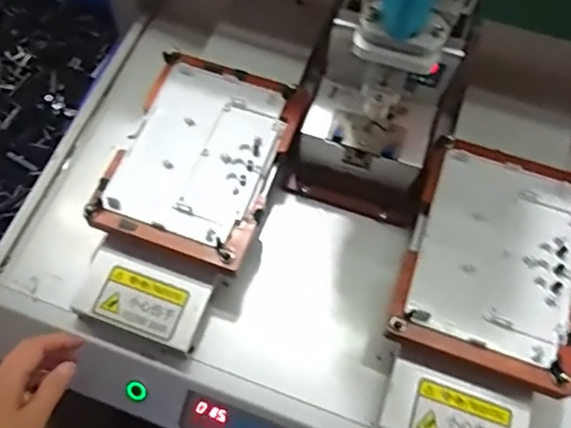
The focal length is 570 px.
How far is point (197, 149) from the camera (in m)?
0.574
